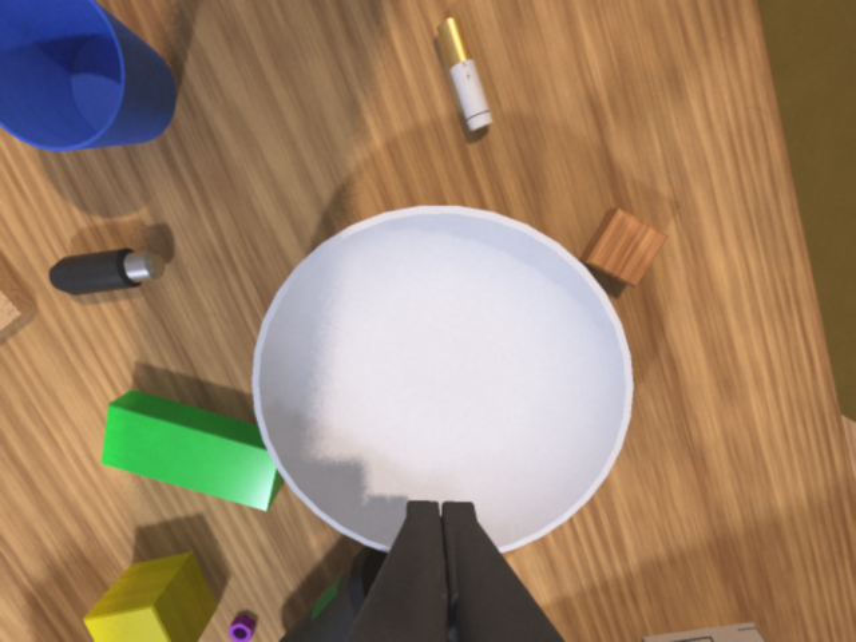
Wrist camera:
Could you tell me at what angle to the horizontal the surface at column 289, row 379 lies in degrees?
51
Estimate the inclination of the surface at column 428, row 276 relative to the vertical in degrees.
62
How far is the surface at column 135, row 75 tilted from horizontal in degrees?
81
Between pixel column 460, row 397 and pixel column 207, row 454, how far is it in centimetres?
13.0
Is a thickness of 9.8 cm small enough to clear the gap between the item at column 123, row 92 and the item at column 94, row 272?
no
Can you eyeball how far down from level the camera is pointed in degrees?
75
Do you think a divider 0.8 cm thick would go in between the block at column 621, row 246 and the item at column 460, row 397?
yes
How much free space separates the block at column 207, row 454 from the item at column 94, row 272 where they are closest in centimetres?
5.4
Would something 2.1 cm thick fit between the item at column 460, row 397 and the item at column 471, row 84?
yes
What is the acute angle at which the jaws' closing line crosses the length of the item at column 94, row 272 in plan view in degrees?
11
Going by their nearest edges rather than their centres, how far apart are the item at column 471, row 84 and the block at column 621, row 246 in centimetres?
6.6
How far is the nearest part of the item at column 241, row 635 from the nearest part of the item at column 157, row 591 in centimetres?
1.2
